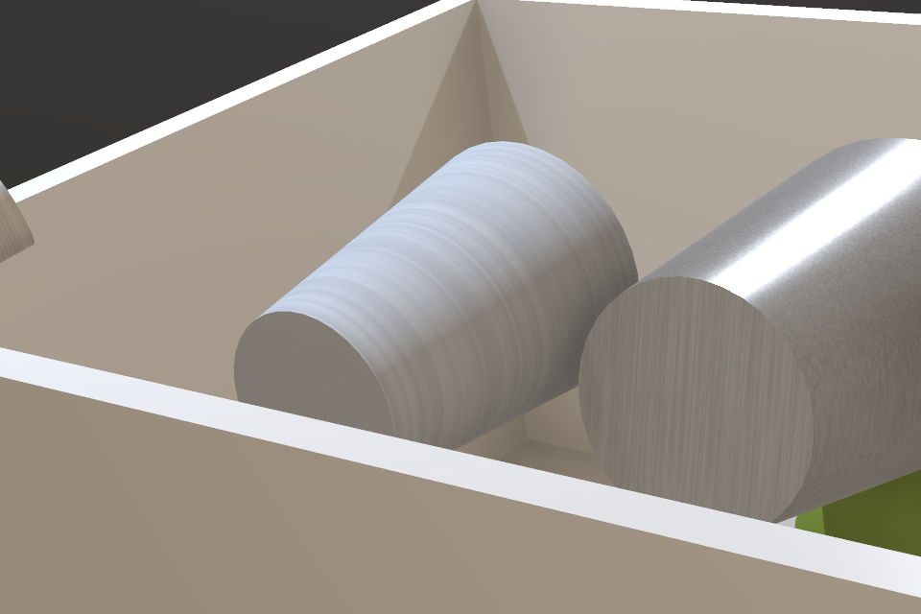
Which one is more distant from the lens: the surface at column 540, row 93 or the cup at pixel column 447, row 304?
The surface at column 540, row 93

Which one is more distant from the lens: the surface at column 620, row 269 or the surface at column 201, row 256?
The surface at column 201, row 256

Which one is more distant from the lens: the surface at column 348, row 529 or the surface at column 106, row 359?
The surface at column 106, row 359

